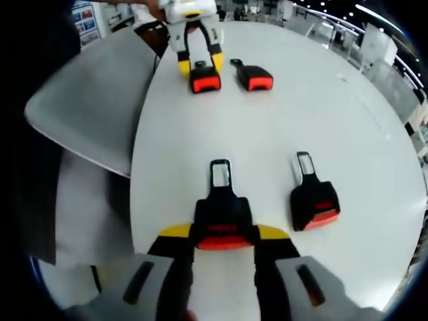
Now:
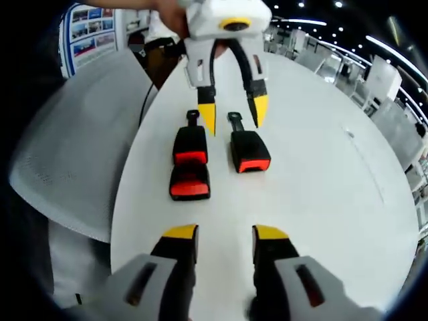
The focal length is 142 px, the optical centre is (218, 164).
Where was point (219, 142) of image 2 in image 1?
[227, 76]
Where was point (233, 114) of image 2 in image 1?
[234, 60]
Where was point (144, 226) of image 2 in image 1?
[167, 140]
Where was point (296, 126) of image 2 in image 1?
[291, 68]
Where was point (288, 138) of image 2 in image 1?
[285, 74]
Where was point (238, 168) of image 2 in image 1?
[248, 87]
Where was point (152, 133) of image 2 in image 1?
[165, 81]
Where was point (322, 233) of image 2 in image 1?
[334, 138]
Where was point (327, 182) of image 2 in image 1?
[327, 104]
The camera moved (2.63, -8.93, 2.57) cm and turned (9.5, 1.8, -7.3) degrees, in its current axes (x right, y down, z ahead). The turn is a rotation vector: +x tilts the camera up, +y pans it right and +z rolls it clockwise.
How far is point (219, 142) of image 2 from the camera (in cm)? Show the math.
In image 1: (227, 76)
Lens distortion: too large to triangulate
Depth by eye ≈ 24.2 cm
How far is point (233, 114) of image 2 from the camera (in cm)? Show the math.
In image 1: (234, 60)
Lens distortion: too large to triangulate
Depth by eye ≈ 29.2 cm
